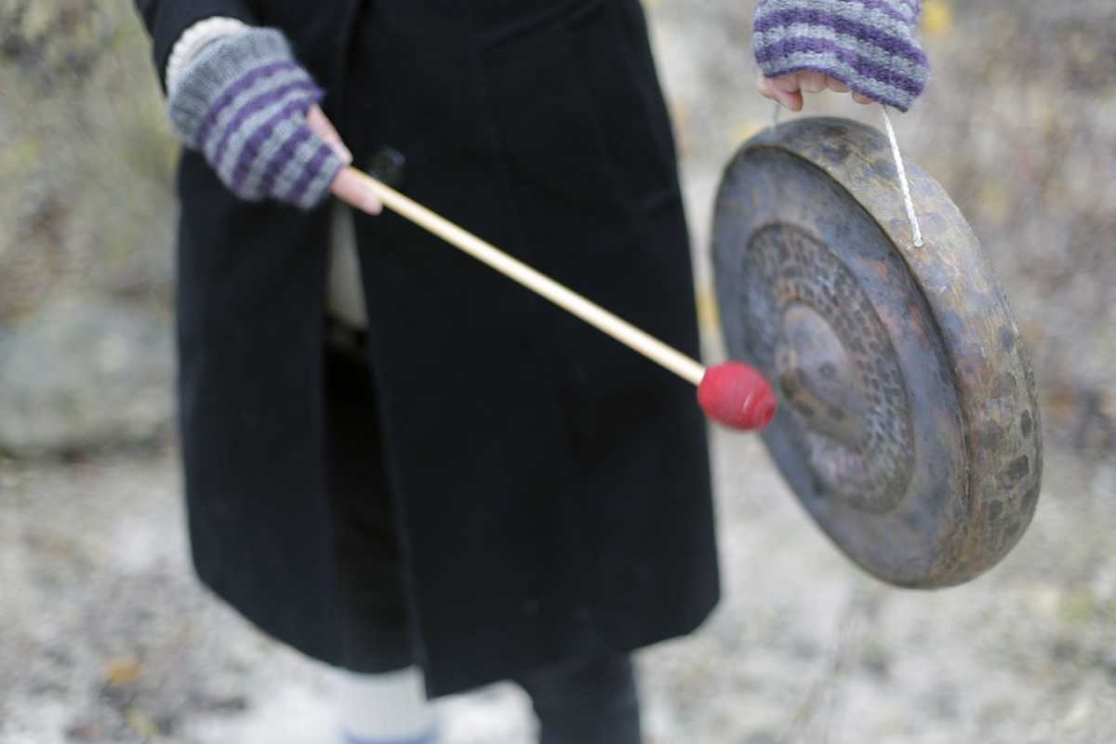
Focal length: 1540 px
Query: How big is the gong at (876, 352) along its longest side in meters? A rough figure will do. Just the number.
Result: 0.35
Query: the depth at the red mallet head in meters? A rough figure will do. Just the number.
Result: 1.10
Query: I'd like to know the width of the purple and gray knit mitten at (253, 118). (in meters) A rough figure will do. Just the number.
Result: 0.10
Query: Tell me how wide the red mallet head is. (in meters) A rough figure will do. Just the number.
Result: 0.05
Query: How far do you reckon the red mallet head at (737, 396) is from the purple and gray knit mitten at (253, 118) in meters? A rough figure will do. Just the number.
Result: 0.40
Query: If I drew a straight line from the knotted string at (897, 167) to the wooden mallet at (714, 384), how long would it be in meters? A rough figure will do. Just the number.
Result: 0.20
